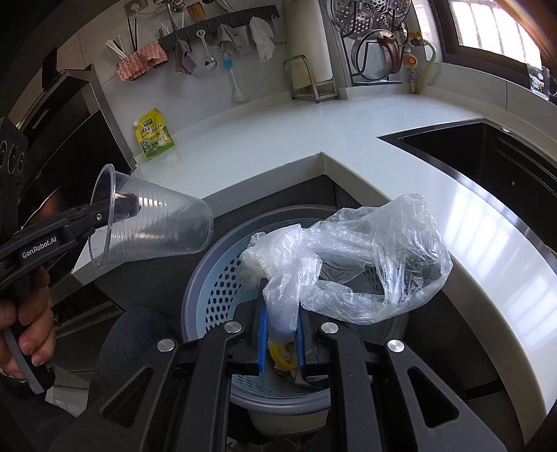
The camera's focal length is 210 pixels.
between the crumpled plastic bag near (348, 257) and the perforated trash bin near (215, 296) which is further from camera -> perforated trash bin
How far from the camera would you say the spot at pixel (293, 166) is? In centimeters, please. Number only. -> 28.1
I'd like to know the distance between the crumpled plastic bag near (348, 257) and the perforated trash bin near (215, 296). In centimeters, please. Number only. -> 24.0
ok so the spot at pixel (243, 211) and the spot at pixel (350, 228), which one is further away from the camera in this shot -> spot at pixel (243, 211)
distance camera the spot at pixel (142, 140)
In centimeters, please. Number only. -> 62.2
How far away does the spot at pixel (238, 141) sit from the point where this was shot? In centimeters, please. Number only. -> 42.3
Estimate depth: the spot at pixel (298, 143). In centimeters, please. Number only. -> 32.3
